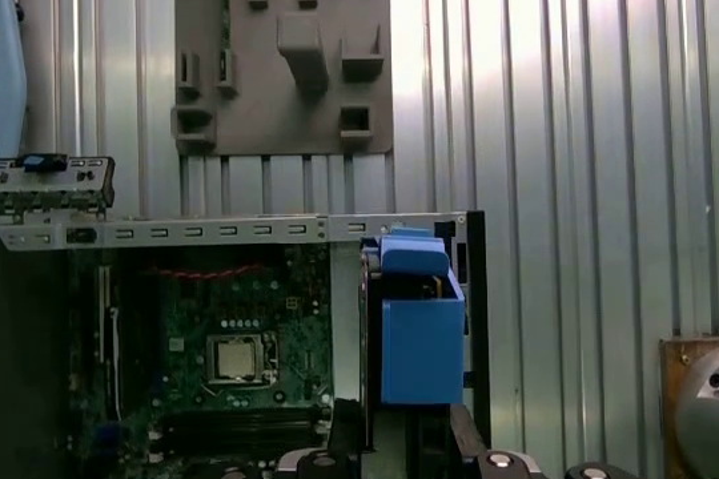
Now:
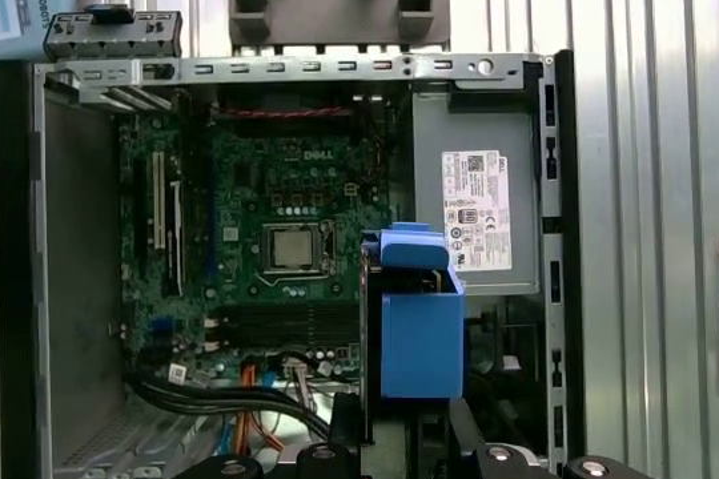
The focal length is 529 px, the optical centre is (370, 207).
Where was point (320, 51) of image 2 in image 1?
[264, 162]
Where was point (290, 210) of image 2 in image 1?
[234, 323]
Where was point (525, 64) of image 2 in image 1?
[437, 225]
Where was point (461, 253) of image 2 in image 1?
hidden
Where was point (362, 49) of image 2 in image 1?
[306, 159]
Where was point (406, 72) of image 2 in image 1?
[320, 235]
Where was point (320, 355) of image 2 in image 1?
[262, 465]
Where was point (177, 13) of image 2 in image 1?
[108, 159]
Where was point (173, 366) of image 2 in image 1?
out of view
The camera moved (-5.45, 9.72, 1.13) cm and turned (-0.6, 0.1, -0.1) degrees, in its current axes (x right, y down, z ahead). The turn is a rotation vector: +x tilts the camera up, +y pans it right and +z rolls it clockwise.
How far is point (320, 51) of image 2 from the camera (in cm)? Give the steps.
Same point in image 1: (264, 162)
Lens distortion: small
Without the rotation = (264, 162) rotated by (0.6, -0.1, 0.1) degrees = (263, 156)
Disparity in y = 156 - 51 = 105 px
Pixels from centre = 156 - 207 = -51 px
Depth = (focal length * move down - pixels from centre * move ahead) / disparity = (529 * 9.72 - (-51) * 1.13) / 105 = (5141.88 - (-57.63)) / 105 = 5199.51 / 105 = 49.5 cm
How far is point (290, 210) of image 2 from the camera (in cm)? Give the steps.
Same point in image 1: (234, 323)
Lens distortion: small
Without the rotation = (234, 323) rotated by (0.6, -0.1, 0.1) degrees = (233, 317)
Disparity in y = 317 - 210 = 107 px
Pixels from centre = 317 - 207 = 110 px
Depth = (focal length * move down - pixels from centre * move ahead) / disparity = (529 * 9.72 - 110 * 1.13) / 107 = (5141.88 - 124.3) / 107 = 5017.58 / 107 = 46.9 cm
